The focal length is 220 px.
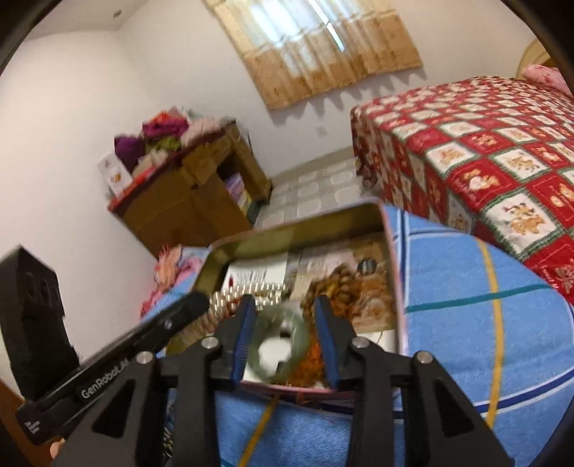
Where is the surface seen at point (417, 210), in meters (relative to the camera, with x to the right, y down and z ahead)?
(0.366, -0.092, 0.502)

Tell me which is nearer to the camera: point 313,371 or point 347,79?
point 313,371

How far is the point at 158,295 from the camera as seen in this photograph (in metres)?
1.021

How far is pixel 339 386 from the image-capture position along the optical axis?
0.062 metres

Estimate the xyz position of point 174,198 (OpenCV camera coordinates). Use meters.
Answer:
(-0.535, -0.233, 1.003)

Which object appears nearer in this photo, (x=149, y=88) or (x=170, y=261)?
(x=170, y=261)

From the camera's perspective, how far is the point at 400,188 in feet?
1.978

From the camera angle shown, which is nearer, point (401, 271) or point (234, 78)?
point (401, 271)

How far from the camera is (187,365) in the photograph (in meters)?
0.062

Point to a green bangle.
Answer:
(283, 345)

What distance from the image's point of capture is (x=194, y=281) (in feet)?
0.748

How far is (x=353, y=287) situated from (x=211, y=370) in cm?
12.2

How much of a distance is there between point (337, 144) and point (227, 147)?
1006 millimetres

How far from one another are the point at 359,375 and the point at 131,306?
1.355 meters

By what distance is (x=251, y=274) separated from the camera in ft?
0.841

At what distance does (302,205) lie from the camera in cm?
164.1

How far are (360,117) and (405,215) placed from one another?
783mm

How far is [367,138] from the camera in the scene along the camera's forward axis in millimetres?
825
